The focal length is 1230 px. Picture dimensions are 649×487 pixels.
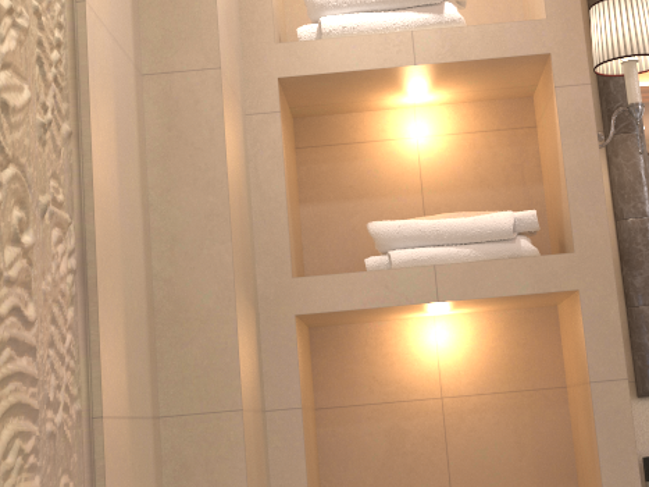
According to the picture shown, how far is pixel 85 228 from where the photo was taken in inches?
73.8

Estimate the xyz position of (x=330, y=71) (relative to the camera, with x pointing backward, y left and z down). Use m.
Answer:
(-2.70, -0.01, -0.38)

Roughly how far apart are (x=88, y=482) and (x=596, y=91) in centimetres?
186

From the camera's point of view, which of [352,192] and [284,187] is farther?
[352,192]

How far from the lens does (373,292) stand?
2629 millimetres

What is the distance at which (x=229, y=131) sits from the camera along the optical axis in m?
2.40

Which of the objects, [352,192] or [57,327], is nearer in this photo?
[57,327]

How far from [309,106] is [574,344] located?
0.85 m

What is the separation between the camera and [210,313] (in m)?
2.27

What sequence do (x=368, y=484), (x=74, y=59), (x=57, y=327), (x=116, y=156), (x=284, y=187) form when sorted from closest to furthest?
(x=57, y=327), (x=74, y=59), (x=116, y=156), (x=284, y=187), (x=368, y=484)

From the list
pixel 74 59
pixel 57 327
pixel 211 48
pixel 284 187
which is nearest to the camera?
pixel 57 327

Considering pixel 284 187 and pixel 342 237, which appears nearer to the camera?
pixel 284 187

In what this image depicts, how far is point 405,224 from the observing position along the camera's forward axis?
2707 mm

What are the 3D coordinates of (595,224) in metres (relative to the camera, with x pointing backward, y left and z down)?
(-2.62, -0.58, -0.04)

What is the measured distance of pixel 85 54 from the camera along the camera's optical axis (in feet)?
6.28

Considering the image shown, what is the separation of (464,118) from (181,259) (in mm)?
1034

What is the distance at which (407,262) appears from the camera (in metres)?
2.67

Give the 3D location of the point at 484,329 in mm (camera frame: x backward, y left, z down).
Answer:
(-2976, -386, 205)

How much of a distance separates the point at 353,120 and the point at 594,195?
0.70 m

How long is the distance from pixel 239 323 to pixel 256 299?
12.2 inches

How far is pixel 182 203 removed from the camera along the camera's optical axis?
2304mm

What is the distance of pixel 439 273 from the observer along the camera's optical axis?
263cm

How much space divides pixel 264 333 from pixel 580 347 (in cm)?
68
